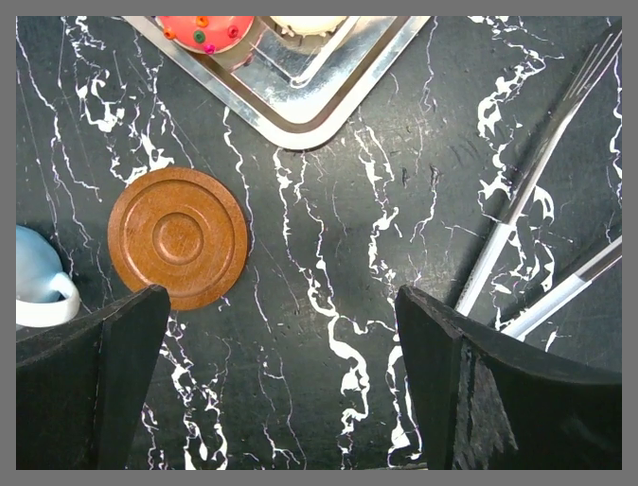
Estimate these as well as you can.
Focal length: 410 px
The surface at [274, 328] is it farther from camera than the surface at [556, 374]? yes
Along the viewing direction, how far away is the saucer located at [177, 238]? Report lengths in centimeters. 31.1 cm
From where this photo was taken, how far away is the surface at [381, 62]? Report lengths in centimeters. 28.8 cm
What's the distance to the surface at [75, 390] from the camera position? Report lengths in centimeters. 8.7 cm
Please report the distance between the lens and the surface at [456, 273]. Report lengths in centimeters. 31.4 cm
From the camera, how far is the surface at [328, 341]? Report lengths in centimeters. 32.4 cm
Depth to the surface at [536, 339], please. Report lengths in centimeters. 31.8 cm
